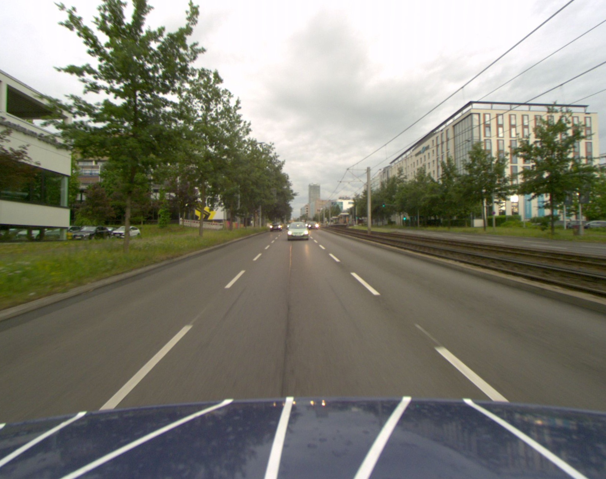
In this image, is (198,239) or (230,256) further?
(198,239)

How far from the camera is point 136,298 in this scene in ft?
26.0

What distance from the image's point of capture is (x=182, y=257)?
15.4 metres

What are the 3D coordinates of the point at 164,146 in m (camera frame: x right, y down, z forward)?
(-5.78, -3.85, 13.95)

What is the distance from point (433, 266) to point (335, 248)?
27.3 ft

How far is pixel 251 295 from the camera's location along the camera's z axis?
26.5ft

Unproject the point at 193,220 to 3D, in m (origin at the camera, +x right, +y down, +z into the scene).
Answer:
(-16.68, -2.86, 51.65)

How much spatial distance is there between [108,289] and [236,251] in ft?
34.2

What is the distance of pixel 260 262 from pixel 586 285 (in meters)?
10.2

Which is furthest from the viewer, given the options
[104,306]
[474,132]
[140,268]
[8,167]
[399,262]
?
[474,132]

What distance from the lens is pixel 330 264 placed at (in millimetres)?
12961

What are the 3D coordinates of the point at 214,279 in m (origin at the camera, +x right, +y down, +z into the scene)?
(-2.68, 1.17, 10.35)

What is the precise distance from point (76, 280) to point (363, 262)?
931 cm

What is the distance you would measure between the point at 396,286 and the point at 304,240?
1924 centimetres

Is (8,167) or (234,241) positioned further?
(234,241)

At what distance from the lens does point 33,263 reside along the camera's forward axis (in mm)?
8806

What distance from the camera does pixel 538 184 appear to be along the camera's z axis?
31211mm

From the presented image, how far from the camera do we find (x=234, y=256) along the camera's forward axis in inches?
660

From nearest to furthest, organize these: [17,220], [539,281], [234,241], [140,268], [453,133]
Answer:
[539,281]
[140,268]
[17,220]
[234,241]
[453,133]

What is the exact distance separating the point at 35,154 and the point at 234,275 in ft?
67.9

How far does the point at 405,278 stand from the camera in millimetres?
9640

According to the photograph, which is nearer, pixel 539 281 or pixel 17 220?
pixel 539 281

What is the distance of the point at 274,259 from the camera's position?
1539 cm
